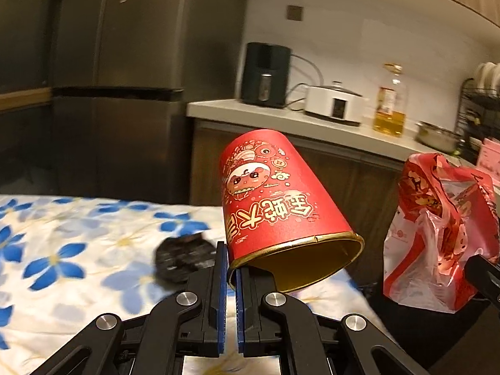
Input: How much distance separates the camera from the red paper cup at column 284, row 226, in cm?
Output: 10.3 cm
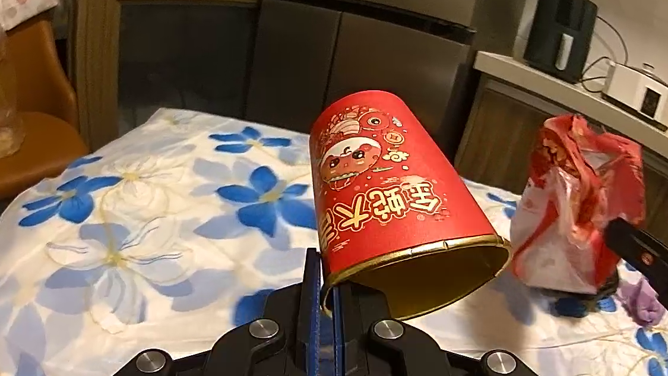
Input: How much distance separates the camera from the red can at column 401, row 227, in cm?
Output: 10.2 cm
